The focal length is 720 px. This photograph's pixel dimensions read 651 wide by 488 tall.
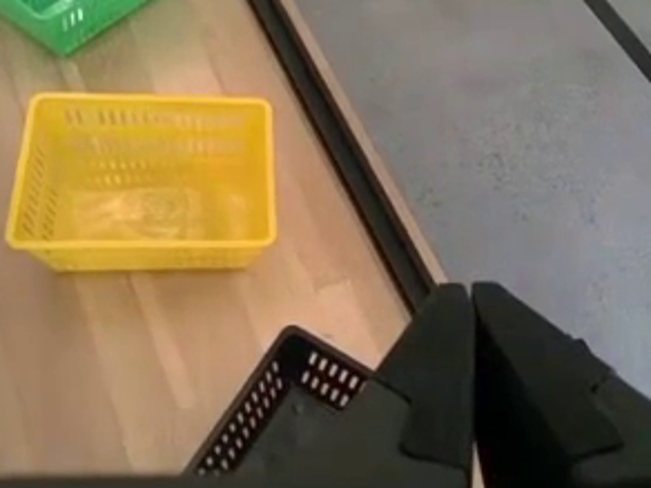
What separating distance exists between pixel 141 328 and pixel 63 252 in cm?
6.6

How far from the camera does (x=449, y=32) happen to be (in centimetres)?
170.6

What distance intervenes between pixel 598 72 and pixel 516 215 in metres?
0.514

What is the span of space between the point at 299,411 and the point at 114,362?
0.379ft

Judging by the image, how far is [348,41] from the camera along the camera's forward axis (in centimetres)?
165.6

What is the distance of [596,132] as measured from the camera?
1609 millimetres

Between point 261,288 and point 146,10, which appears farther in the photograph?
point 146,10

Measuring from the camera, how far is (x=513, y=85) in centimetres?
164.6

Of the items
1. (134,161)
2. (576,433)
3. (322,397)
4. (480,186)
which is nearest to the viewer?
(576,433)

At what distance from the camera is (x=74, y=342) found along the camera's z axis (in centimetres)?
45.6

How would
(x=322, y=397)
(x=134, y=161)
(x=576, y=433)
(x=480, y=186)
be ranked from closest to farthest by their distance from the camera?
1. (x=576, y=433)
2. (x=322, y=397)
3. (x=134, y=161)
4. (x=480, y=186)

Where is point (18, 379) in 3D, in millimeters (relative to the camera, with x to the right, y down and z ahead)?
(-177, 78, 443)

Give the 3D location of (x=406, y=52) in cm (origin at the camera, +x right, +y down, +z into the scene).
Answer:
(19.4, -45.4, 165.7)

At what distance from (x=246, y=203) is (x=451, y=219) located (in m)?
0.999

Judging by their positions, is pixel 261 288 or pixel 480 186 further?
pixel 480 186

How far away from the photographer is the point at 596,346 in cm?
135.9

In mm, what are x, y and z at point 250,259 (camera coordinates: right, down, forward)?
(-46, 9, 469)

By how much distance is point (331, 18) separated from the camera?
5.526ft

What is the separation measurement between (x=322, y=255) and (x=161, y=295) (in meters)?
0.108

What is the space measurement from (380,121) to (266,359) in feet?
3.930

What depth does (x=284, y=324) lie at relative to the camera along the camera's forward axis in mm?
473

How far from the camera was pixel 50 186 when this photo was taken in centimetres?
48.3

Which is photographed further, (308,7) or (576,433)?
(308,7)
